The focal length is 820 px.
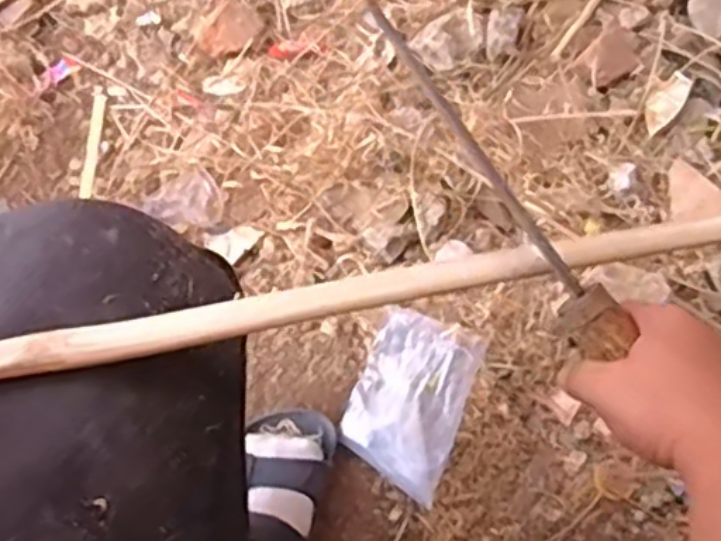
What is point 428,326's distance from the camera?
0.797 meters

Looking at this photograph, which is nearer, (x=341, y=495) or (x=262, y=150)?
(x=341, y=495)

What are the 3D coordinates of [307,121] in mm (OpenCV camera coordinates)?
(-56, -161, 895)

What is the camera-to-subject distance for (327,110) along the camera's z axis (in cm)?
89.4

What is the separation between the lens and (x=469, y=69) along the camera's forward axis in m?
0.915

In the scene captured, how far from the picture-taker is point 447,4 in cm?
94.9

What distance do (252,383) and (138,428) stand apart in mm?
409

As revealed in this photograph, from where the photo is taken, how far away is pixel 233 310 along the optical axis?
1.436 ft

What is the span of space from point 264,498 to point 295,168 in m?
0.345

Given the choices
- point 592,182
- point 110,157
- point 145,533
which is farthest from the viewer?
point 110,157

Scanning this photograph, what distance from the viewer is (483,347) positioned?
2.612 feet

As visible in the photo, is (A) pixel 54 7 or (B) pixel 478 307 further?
(A) pixel 54 7

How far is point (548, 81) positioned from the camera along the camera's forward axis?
0.899 meters

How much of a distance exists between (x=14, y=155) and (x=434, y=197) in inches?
19.46

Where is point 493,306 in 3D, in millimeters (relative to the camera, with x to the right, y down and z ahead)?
(135, 36, 814)

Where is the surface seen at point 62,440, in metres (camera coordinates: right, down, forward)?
(-0.146, 0.084, 0.413)

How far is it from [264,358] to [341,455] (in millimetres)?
126

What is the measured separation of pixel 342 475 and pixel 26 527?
1.423 feet

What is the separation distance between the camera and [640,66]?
893 mm

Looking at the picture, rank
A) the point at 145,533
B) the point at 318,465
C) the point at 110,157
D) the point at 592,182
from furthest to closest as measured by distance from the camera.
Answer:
the point at 110,157
the point at 592,182
the point at 318,465
the point at 145,533

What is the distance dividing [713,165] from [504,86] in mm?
239

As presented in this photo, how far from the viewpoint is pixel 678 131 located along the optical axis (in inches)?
33.75

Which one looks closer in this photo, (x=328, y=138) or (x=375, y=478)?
(x=375, y=478)
